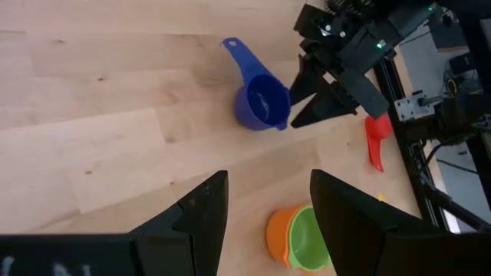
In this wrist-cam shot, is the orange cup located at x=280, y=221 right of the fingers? yes
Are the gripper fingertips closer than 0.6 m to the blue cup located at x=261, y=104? yes
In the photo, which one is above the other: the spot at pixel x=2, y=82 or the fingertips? The spot at pixel x=2, y=82 appears above the fingertips in the photo.
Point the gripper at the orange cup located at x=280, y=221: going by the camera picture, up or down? Down, in the image.
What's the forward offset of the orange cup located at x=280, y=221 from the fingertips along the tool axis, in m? The orange cup located at x=280, y=221: 0.177 m.
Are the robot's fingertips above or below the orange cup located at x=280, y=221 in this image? In the image, the robot's fingertips are above the orange cup located at x=280, y=221.
